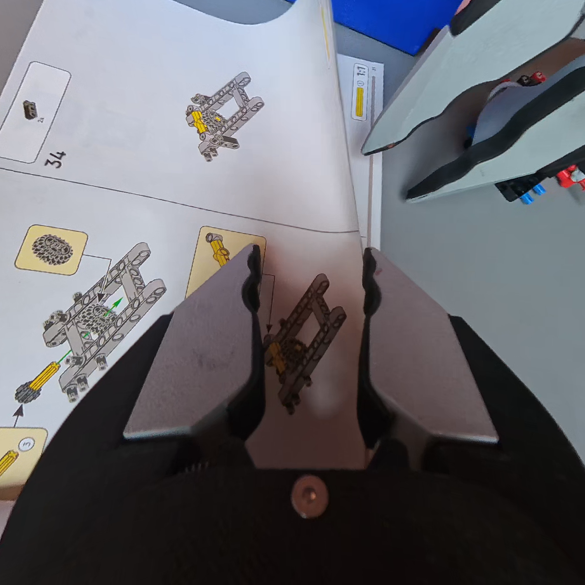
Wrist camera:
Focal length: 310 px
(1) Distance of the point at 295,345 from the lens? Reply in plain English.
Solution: I'd estimate 0.151 m.
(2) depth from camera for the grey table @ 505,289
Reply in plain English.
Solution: I'd estimate 0.191 m.
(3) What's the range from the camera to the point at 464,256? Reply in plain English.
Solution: Approximately 0.191 m.
